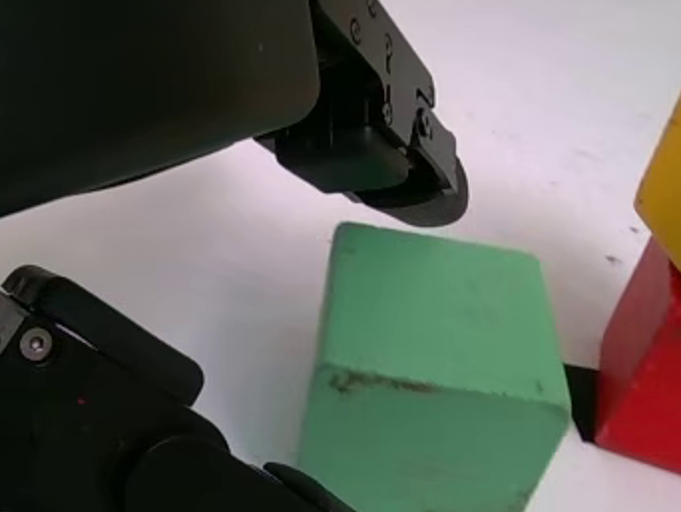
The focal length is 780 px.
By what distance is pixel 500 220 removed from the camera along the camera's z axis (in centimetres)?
29.5

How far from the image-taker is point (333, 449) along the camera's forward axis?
15.8 centimetres

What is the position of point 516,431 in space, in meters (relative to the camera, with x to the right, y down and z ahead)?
(0.033, 0.033, 0.150)

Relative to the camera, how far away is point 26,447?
0.080m

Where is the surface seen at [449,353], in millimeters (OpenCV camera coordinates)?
(20, 18, 150)

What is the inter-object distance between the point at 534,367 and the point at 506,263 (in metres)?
0.029

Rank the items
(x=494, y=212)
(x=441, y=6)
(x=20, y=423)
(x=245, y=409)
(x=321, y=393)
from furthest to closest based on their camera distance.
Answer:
(x=441, y=6), (x=494, y=212), (x=245, y=409), (x=321, y=393), (x=20, y=423)

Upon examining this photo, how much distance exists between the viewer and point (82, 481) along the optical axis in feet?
0.276

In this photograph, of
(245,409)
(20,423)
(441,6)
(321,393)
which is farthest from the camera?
(441,6)

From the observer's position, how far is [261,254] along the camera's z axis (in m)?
0.256

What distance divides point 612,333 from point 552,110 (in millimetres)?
160

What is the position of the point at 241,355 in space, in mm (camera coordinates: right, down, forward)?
(-28, 28, 220)

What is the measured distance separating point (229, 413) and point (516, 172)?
0.562 ft

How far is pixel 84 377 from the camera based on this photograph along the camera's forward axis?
83 millimetres

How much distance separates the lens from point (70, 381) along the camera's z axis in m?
0.082

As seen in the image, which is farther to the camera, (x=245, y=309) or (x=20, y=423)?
(x=245, y=309)

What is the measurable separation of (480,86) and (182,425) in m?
0.304

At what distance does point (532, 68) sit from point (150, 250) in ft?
0.743

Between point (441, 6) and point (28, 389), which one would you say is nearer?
point (28, 389)

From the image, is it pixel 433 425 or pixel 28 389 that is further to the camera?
pixel 433 425

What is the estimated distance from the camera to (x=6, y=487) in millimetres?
79

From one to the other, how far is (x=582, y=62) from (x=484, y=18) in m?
0.056

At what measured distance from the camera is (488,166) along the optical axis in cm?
32.1
